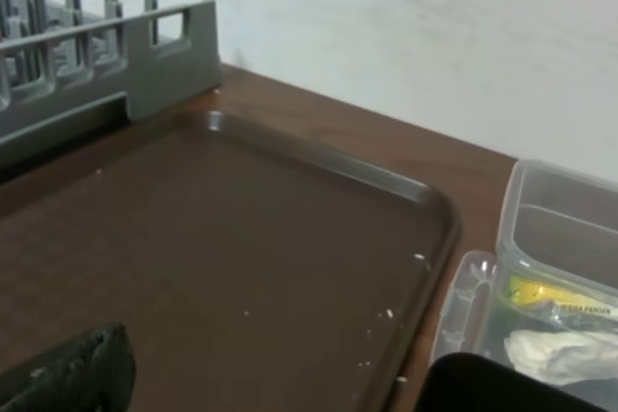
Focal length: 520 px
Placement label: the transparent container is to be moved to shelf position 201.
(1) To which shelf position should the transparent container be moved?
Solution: The transparent container should be moved to shelf position 201.
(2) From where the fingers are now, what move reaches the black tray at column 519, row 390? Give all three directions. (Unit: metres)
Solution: right 0.071, then down 0.145, then forward 0.132
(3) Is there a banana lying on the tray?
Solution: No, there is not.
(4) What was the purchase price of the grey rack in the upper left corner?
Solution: The purchase price of the rack cannot be determined from the photo.
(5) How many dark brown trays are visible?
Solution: There is one dark brown tray visible.
